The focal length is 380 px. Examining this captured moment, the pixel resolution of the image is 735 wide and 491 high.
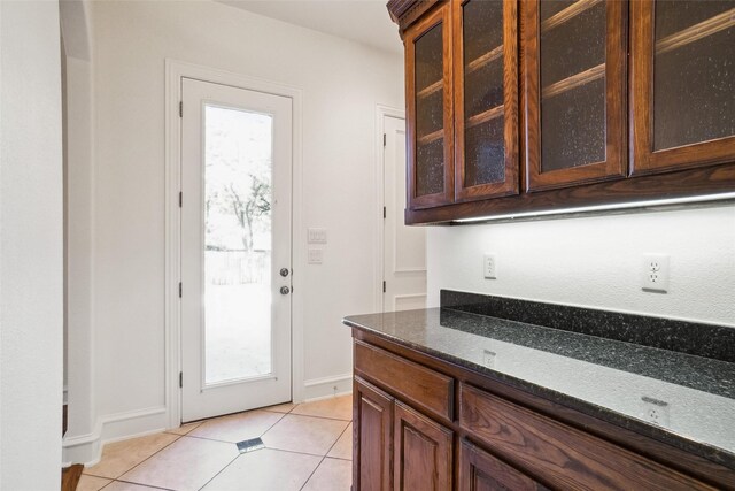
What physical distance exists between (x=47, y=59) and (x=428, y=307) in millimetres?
1733

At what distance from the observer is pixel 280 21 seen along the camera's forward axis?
2.89 meters

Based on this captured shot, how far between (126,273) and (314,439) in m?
1.58

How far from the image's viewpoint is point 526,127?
1.26 metres

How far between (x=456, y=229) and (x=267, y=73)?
1968 mm

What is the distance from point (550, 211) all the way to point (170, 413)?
259 cm

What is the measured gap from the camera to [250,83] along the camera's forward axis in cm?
278

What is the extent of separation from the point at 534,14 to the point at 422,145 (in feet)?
2.19

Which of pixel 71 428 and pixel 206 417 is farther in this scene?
pixel 206 417

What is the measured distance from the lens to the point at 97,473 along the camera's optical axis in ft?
6.69

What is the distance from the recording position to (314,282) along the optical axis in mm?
3018

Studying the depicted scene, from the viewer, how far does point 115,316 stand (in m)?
2.37

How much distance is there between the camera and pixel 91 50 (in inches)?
83.4

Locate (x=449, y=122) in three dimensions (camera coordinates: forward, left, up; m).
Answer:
(1.57, -0.34, 0.51)

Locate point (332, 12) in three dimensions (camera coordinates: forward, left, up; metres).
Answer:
(2.78, 0.26, 1.70)

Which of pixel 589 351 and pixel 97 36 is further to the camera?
pixel 97 36

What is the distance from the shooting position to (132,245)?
242 centimetres

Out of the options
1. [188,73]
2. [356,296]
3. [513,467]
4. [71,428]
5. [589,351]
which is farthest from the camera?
[356,296]

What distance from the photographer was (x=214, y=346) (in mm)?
2678

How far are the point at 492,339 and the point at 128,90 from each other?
2.59 metres

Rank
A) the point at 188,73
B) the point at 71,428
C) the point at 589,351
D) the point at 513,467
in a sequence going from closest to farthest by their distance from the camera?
1. the point at 513,467
2. the point at 589,351
3. the point at 71,428
4. the point at 188,73

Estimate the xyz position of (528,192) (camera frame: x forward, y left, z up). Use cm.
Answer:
(127, -54, 18)

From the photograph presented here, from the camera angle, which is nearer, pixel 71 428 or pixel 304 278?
pixel 71 428
